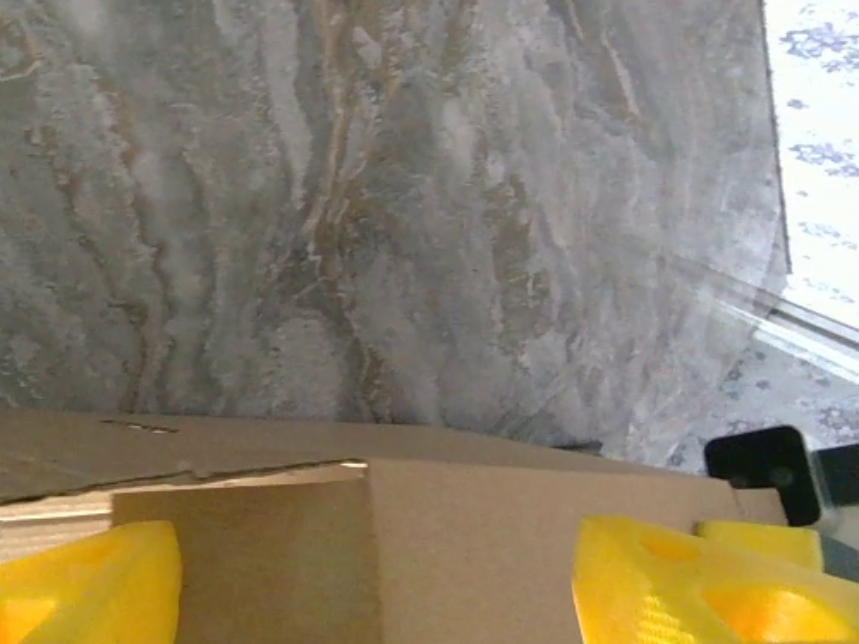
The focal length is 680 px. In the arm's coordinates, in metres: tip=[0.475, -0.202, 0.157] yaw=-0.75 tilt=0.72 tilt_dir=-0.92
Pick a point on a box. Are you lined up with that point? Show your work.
Box: at (378, 565)
Spot straight below the gripper: (301, 485)
Gap right in the image ≈ 0.005 m
Gap up in the image ≈ -0.011 m
Image right, in the arm's axes = (cos(yaw), sin(yaw)) = (cos(-0.75), sin(-0.75)) = (0.732, -0.682)
Image up, in the arm's axes = (-sin(yaw), cos(yaw)) = (0.682, 0.732)
Move = gap right × image right + gap up × image up = 0.005 × (0.732, -0.682) + (-0.011) × (0.682, 0.732) = (-0.004, -0.011) m
New position = tip + move = (0.475, -0.202) + (-0.004, -0.011) = (0.471, -0.213) m
Length of the move = √((-0.004)² + (-0.011)²) = 0.012 m
Lined up (within 0.02 m)? 0.012 < 0.02, so yes
